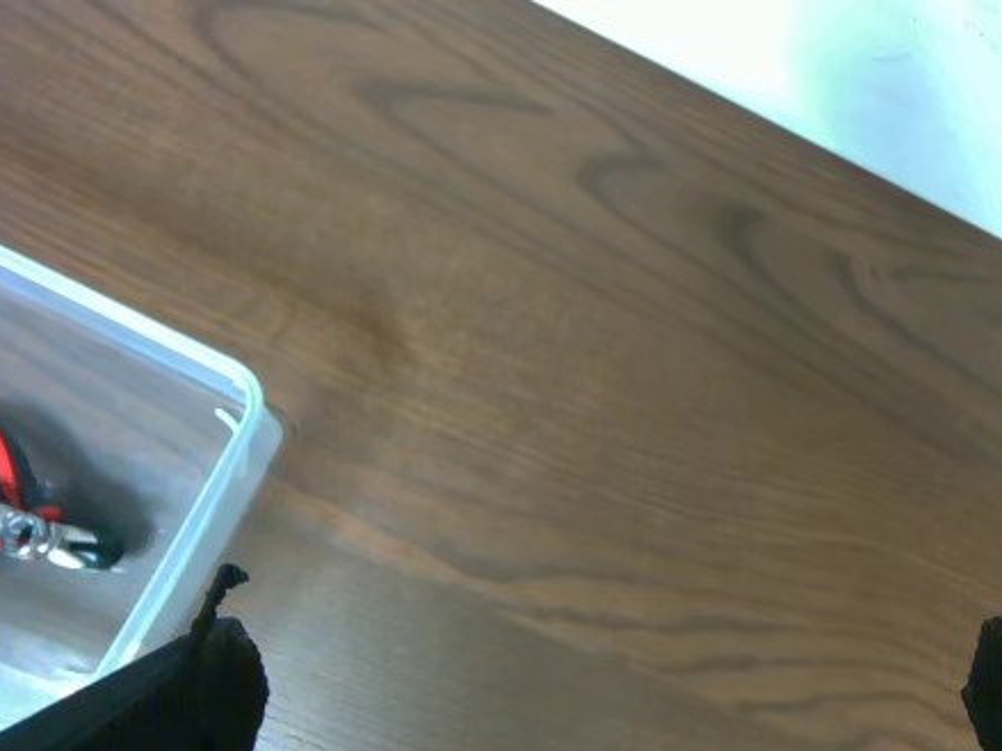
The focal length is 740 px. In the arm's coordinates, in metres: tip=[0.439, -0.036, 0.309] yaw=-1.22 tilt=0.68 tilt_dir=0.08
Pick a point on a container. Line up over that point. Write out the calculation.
Container: pixel (131, 409)
Spot straight below the gripper: (489, 599)
Error right in the image ≈ -0.190 m
Error up in the image ≈ 0.096 m
Image right, in the arm's axes = (cos(yaw), sin(yaw)) = (cos(-1.22), sin(-1.22)) = (0.344, -0.939)
Image up, in the arm's axes = (-sin(yaw), cos(yaw)) = (0.939, 0.344)
Move = error right * image right + error up * image up = -0.190 * (0.344, -0.939) + 0.096 * (0.939, 0.344) = (0.025, 0.211) m
Goal = tip + move = (0.439, -0.036) + (0.025, 0.211) = (0.464, 0.175) m
Distance to move = sqrt(0.025^2 + 0.211^2) = 0.212 m
Lined up to begin with (within 0.02 m)? 0.212 >= 0.02, so no
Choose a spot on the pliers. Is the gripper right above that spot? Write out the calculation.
Pliers: pixel (10, 517)
Spot straight below the gripper: (489, 599)
Error right in the image ≈ -0.226 m
Error up in the image ≈ 0.038 m
Image right, in the arm's axes = (cos(yaw), sin(yaw)) = (cos(-1.22), sin(-1.22)) = (0.344, -0.939)
Image up, in the arm's axes = (-sin(yaw), cos(yaw)) = (0.939, 0.344)
Move = error right * image right + error up * image up = -0.226 * (0.344, -0.939) + 0.038 * (0.939, 0.344) = (-0.042, 0.225) m
Goal = tip + move = (0.439, -0.036) + (-0.042, 0.225) = (0.397, 0.189) m
Distance to move = sqrt((-0.042)^2 + 0.225^2) = 0.229 m
Lined up (within 0.02 m)? 0.229 >= 0.02, so no
